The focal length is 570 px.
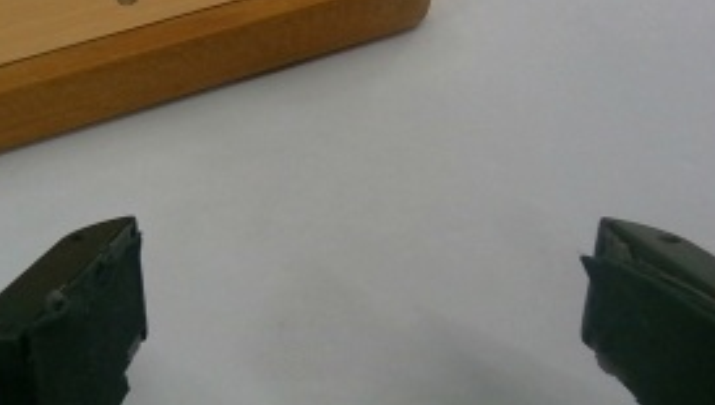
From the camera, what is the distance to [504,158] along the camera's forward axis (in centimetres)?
15.6

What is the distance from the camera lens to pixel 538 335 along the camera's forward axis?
0.429 ft

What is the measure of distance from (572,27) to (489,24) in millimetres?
26

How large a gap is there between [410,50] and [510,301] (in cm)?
8.2

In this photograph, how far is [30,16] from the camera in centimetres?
15.0

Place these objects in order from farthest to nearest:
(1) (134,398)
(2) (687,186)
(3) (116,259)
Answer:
(2) (687,186) → (1) (134,398) → (3) (116,259)

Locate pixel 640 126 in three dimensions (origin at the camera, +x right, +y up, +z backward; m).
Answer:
(0.079, 0.021, -0.165)

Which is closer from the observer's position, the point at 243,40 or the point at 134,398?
the point at 134,398

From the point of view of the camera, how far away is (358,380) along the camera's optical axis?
123mm

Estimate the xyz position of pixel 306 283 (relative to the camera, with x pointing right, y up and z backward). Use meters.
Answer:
(-0.012, -0.019, -0.134)

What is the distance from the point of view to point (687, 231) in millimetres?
149

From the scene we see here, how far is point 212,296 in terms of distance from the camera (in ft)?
0.429

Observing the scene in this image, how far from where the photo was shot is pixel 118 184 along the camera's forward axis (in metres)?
0.145

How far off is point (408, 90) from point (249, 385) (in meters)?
0.093

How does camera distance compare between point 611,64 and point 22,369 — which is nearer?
point 22,369

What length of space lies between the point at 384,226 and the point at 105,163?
7.6cm

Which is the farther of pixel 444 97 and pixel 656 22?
pixel 656 22

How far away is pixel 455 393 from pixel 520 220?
0.156 feet

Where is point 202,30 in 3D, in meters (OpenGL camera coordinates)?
(-0.042, 0.046, -0.150)

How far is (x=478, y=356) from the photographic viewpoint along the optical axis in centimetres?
12.8

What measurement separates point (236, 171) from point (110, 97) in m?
0.040

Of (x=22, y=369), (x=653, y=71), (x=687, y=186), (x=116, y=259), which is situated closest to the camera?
(x=22, y=369)

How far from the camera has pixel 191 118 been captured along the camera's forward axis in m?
0.157
